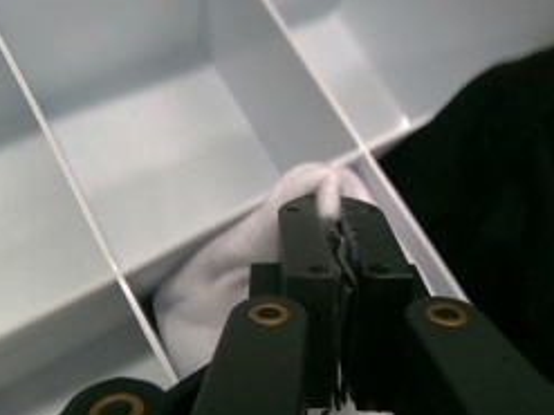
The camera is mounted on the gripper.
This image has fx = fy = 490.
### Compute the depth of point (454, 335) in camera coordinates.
62 millimetres.

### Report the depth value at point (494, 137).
110 millimetres.

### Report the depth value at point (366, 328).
74 millimetres.

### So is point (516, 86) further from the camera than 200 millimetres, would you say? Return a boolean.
False

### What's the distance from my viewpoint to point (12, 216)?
150 millimetres.

